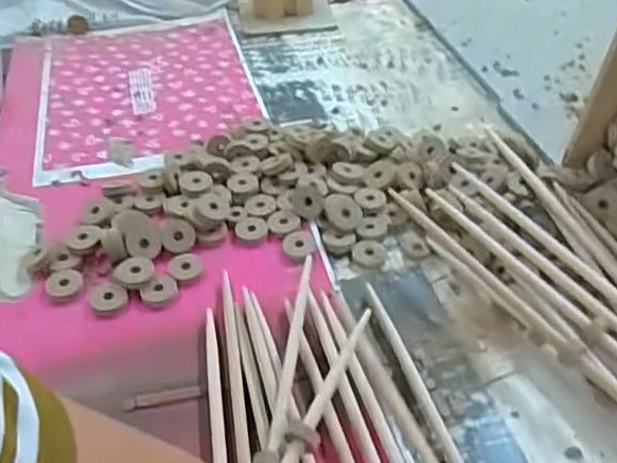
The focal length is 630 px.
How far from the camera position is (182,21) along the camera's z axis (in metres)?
1.042

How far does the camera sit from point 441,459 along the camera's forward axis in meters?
0.492

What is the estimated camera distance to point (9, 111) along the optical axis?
864 mm

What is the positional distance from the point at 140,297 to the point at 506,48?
66.8cm

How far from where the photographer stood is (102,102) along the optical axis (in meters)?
0.860

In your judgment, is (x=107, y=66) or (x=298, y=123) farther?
(x=107, y=66)

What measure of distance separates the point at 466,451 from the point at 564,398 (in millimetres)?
99

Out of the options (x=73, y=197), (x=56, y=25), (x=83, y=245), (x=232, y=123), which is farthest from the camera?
(x=56, y=25)

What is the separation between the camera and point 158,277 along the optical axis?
0.601 m

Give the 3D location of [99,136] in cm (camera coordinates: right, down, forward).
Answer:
(-27.1, -12.4, 80.3)

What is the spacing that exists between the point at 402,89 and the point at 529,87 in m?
0.174

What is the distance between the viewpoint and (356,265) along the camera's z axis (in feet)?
2.087

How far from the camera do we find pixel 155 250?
2.113ft

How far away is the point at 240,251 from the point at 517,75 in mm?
514

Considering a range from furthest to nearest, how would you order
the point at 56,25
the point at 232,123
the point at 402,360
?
the point at 56,25, the point at 232,123, the point at 402,360

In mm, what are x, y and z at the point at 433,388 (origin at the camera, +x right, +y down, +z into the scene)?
(105, 132, 536)

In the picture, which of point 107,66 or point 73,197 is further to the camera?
point 107,66

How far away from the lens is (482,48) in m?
0.944

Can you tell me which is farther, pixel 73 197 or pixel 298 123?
pixel 298 123

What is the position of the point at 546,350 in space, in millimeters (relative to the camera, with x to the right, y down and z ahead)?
(208, 104, 557)

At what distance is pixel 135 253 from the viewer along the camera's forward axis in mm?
624

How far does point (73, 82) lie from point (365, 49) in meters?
0.438

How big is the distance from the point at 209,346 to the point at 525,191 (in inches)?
14.34
